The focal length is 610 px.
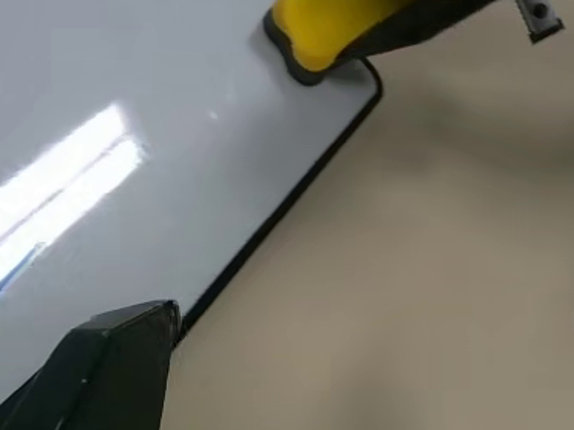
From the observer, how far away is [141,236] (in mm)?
197

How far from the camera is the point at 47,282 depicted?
175mm

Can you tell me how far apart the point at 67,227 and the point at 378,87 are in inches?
6.70

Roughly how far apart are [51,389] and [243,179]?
16.6cm

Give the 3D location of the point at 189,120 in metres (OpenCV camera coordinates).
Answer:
(-0.035, -0.033, 0.226)

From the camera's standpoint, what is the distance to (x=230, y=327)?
0.207 meters

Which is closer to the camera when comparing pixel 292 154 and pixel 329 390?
pixel 329 390

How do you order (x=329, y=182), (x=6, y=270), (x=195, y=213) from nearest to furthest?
(x=6, y=270) < (x=195, y=213) < (x=329, y=182)

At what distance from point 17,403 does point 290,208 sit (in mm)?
180

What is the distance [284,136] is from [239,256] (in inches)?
2.32

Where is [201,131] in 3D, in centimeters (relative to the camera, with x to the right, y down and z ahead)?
(-3.1, -3.0, 22.7)

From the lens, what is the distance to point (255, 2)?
0.890 feet

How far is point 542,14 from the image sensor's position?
218mm

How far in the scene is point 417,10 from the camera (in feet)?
0.780

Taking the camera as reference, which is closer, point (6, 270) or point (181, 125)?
point (6, 270)

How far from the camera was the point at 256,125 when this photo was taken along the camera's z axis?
243 millimetres

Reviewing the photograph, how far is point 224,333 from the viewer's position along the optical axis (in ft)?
0.674

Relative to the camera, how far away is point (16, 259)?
0.567ft

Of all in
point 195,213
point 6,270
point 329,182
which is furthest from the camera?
point 329,182

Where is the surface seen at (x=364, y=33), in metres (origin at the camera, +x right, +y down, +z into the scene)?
(0.031, -0.073, 0.249)

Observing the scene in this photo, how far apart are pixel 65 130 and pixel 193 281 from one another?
61mm

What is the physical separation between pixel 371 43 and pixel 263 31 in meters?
0.049

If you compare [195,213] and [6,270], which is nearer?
[6,270]
